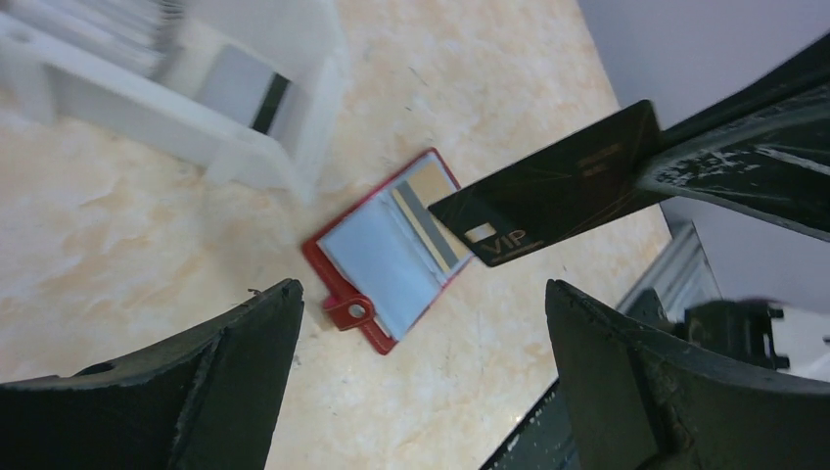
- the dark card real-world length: 3.1 inches
